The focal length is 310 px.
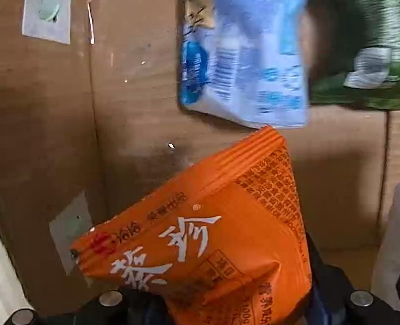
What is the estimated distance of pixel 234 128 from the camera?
0.185 meters

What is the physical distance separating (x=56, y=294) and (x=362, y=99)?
0.611 ft

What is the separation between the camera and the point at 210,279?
0.236 ft

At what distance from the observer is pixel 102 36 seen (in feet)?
0.550

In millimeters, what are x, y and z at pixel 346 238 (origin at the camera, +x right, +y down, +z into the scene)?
(108, 57, 207)

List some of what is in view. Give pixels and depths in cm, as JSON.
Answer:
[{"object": "open cardboard box", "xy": [31, 69], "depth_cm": 11.2}, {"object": "orange snack bag", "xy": [210, 249], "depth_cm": 7.3}, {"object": "light blue packet", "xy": [246, 34], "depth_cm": 13.5}, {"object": "green packet", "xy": [372, 19], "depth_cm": 12.7}]

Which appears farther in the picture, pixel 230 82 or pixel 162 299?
pixel 230 82

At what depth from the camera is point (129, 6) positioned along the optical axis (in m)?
0.163

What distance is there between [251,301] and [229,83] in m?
0.106

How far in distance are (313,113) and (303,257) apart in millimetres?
124

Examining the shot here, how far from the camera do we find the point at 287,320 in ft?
0.254

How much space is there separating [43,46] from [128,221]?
0.314 feet

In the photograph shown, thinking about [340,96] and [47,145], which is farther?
[340,96]

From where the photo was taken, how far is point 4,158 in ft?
0.323

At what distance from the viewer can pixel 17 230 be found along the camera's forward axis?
0.103 meters

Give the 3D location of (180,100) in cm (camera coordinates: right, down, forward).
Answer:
(-1.2, -3.7, 18.0)

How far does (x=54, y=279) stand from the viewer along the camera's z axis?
0.122 m

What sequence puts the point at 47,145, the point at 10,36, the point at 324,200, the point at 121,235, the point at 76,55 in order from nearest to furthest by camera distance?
1. the point at 121,235
2. the point at 10,36
3. the point at 47,145
4. the point at 76,55
5. the point at 324,200
